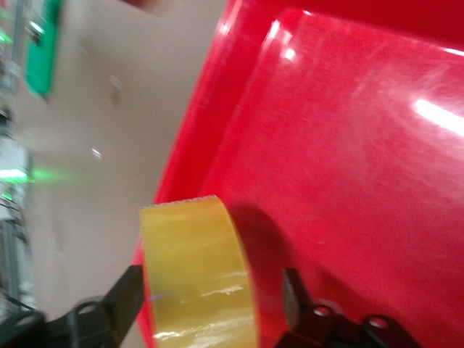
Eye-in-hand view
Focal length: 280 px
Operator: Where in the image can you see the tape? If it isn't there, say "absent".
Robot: 196,275
